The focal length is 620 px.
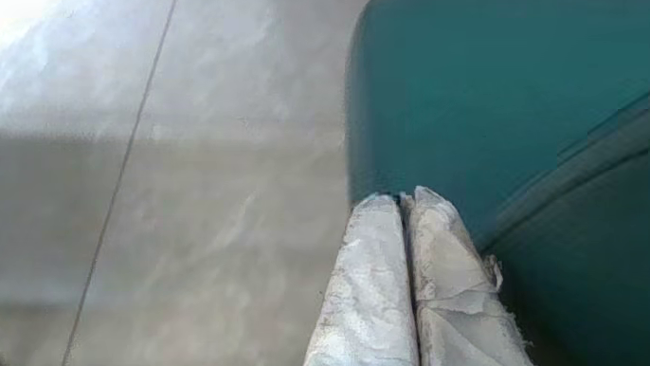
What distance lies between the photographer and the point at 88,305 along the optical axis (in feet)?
2.976

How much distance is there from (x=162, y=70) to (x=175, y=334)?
0.655 metres

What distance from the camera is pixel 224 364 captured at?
0.848 metres

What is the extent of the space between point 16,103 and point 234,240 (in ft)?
1.829

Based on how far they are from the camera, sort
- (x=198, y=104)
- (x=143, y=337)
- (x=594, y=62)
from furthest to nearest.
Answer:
(x=198, y=104) > (x=143, y=337) > (x=594, y=62)

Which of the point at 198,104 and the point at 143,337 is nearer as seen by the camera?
the point at 143,337

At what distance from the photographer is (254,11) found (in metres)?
1.530

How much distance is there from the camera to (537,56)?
0.354 m

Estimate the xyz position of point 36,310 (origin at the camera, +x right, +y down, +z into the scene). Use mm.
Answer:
(-420, 187, 896)

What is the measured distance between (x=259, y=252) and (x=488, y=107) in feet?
2.377

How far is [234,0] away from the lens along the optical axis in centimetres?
156.7

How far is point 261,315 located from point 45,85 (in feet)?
2.341

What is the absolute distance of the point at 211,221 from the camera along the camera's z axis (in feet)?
3.416

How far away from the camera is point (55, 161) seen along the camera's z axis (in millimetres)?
1125

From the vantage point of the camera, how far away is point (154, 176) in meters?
1.111

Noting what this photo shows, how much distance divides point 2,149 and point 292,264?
58.2 centimetres

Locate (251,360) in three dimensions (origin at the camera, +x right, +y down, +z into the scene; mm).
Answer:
(-102, 252, 855)

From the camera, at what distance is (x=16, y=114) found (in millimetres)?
1213

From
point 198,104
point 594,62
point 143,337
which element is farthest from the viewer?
point 198,104

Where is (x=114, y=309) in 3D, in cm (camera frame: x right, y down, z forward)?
(-31.0, 18.8, 90.7)

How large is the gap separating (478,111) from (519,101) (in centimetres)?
2.6
